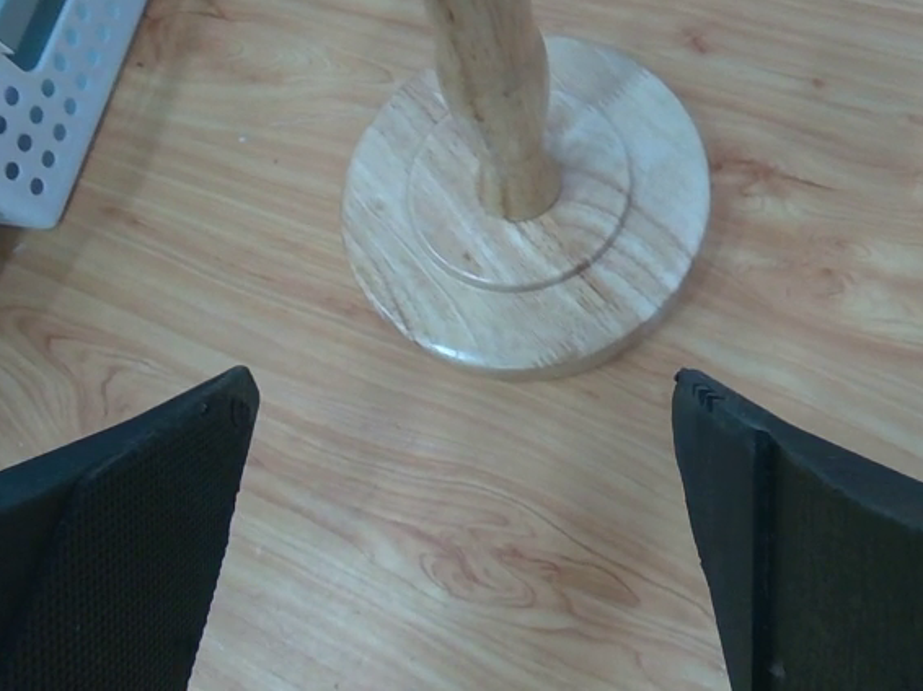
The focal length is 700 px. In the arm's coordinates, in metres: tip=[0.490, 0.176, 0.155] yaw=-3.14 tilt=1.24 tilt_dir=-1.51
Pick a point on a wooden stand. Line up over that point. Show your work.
Wooden stand: pixel (525, 214)
Where the gripper would land: (530, 471)
Offset right in the picture ≈ 0.002 m
Offset up in the picture ≈ 0.094 m
Picture right, in the arm's axes = (cos(yaw), sin(yaw)) = (cos(-3.14), sin(-3.14)) = (-1.000, -0.002)
Picture up, in the arm's axes = (-sin(yaw), cos(yaw)) = (0.002, -1.000)
Move = offset right × picture right + offset up × picture up = 0.002 × (-1.000, -0.002) + 0.094 × (0.002, -1.000) = (-0.002, -0.094) m
New position = tip + move = (0.490, 0.176) + (-0.002, -0.094) = (0.488, 0.082) m
Length of the move = √((-0.002)² + (-0.094)²) = 0.094 m
Already lined up (within 0.02 m)? 0.094 ≥ 0.02, so no
